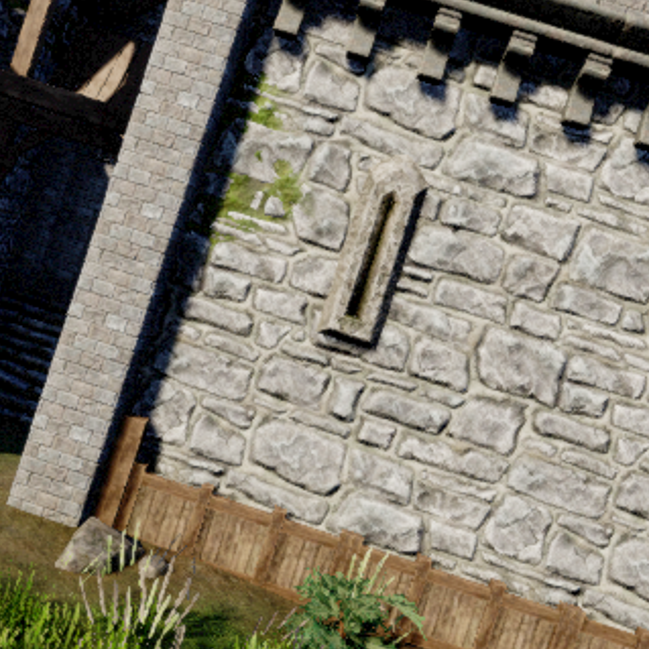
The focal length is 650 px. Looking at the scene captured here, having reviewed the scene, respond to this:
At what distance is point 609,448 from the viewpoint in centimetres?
881

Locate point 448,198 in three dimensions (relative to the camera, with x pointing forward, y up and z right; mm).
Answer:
(8690, 1706, 1647)

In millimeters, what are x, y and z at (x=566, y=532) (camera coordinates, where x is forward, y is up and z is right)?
(8851, -2735, 3198)

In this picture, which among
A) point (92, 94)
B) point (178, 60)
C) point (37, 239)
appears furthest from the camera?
point (37, 239)

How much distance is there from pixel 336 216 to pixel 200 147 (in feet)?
6.55

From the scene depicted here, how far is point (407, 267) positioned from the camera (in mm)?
8735

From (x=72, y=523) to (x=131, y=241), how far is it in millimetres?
3702

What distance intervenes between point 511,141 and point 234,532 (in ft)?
20.9

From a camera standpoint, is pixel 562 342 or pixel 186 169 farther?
pixel 562 342

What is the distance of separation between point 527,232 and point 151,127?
512 cm

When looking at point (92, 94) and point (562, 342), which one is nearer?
point (562, 342)

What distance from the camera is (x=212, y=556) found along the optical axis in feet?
28.6

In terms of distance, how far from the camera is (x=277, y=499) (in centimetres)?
887

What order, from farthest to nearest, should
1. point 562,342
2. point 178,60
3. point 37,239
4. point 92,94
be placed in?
point 37,239 → point 92,94 → point 562,342 → point 178,60

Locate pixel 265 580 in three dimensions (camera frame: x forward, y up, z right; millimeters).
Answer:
(8727, -3361, -795)

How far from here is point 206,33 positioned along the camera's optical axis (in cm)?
814

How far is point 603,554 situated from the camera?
8.86 m

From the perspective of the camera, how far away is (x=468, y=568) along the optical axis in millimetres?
8883

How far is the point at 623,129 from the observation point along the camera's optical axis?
8639 mm

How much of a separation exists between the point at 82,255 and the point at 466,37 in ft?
32.0

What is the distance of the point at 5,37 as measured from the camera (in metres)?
12.3

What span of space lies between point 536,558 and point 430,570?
145cm

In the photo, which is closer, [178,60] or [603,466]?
[178,60]
